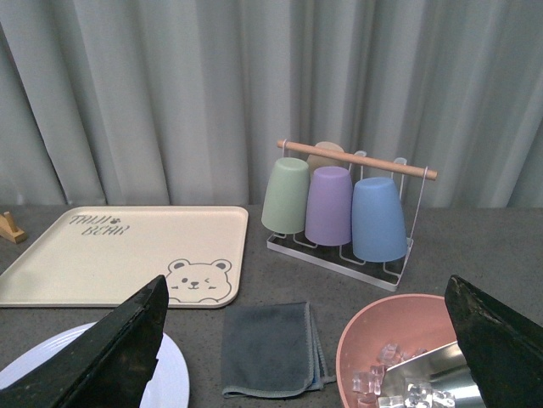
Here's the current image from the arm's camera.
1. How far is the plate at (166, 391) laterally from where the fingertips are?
5 in left to line up with the plate at (166, 391).
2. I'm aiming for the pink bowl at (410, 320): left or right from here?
I'm going with right.
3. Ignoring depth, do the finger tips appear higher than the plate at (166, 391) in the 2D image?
Yes.
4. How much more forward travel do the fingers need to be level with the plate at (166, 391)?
Approximately 5 in.
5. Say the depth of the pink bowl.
The depth is 15 in.
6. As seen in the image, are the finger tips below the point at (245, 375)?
No.
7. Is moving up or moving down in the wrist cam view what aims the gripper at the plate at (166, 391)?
Go down.
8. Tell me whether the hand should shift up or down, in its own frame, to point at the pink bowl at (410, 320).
In gripper coordinates, the vertical direction toward the pink bowl at (410, 320) is down.
